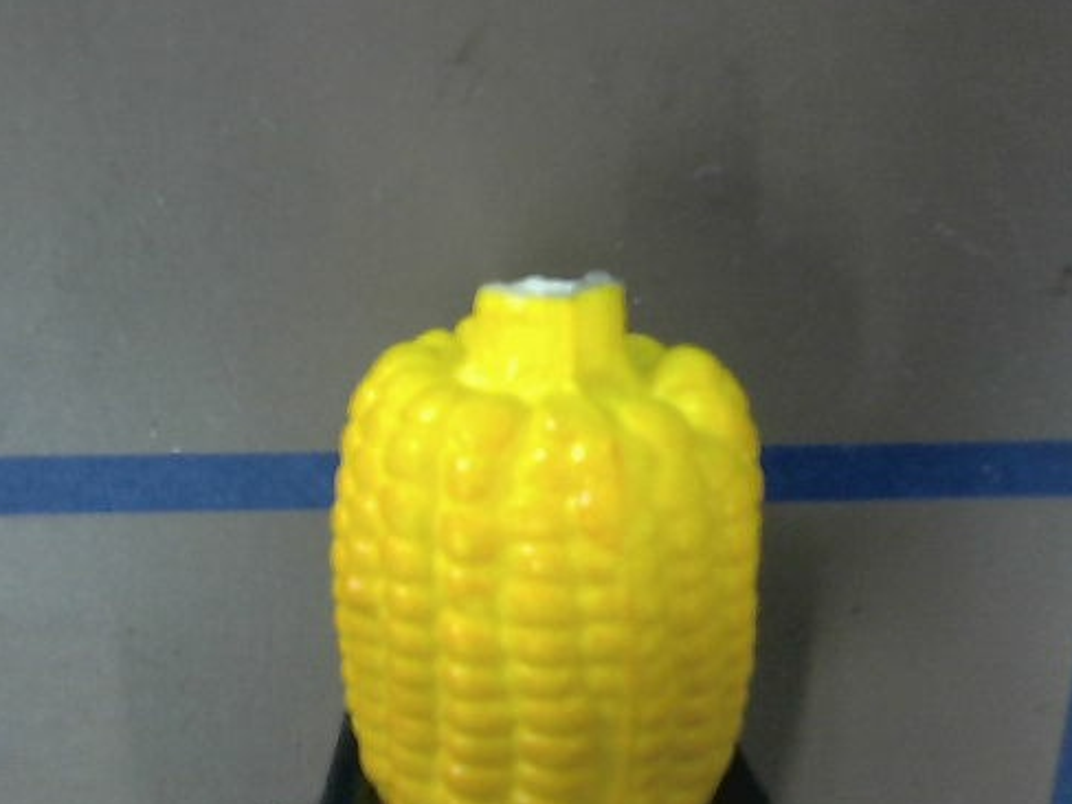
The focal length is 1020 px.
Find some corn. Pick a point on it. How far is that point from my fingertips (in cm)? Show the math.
Where the fingertips would meet: at (528, 766), depth ≈ 16.0 cm
Corn: at (548, 515), depth ≈ 11.0 cm
Ahead = object depth - fingertip depth = 11.0 - 16.0 = -5.0 cm
Right of the fingertips ≈ -0.2 cm
Down from the fingertips ≈ -4.5 cm
Distance = √(ahead² + right² + down²) = √((-5.0)² + (-0.2)² + (-4.5)²) = 6.7 cm
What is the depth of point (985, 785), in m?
0.19
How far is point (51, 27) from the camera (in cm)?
14.8
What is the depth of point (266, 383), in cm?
16.3
